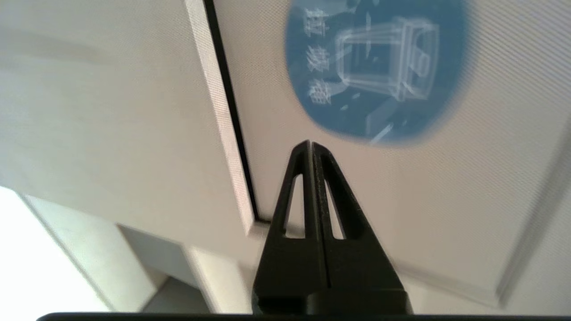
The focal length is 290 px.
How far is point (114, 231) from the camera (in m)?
0.725
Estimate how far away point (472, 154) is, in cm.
15.3
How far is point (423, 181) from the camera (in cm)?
17.6
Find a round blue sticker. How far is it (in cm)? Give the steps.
Pixel: (375, 49)
Opposite edges: (288, 71), (460, 71)
Apparent size = 460 − 288 = 172 px
Actual size ≈ 9.1 cm
Depth = focal length × actual size ÷ apparent size = 290 × 9.1 ÷ 172 = 15.3 cm
